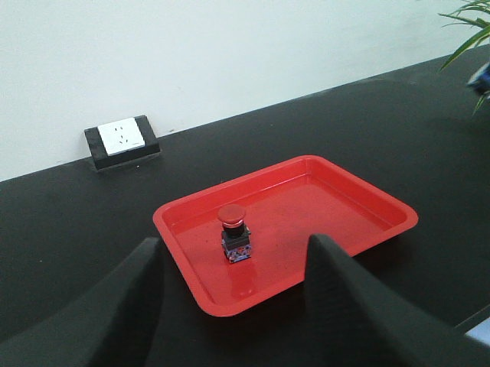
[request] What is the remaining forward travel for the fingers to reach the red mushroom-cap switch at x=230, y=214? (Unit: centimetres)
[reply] The approach-axis offset between the TCP and the red mushroom-cap switch at x=230, y=214 is 34.4 centimeters.
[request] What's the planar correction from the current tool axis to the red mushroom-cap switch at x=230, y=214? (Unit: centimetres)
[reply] The alignment correction needed for the red mushroom-cap switch at x=230, y=214 in the tool frame is 0.3 centimeters to the left and 17.3 centimeters down.
